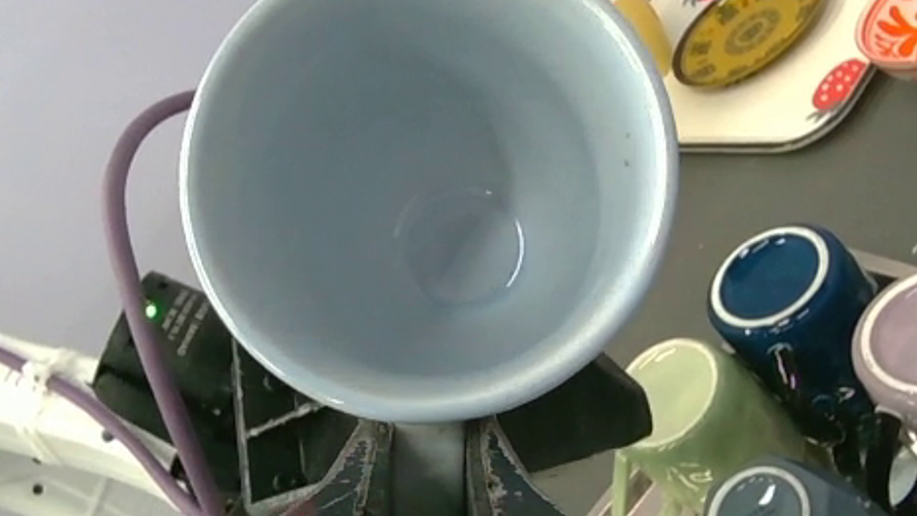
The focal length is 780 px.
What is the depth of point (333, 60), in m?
0.139
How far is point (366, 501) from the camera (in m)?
0.100
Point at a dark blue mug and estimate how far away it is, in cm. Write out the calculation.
Pixel: (791, 293)
Opposite edges: (762, 380), (873, 282)
Size in the image = sqrt((873 - 762)^2 + (380 - 282)^2) = 148 px
Actual size ≈ 8.2 cm
Distance from the camera = focal length * actual size / size in the image = 780 * 8.2 / 148 = 43.2 cm
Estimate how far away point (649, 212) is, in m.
0.128
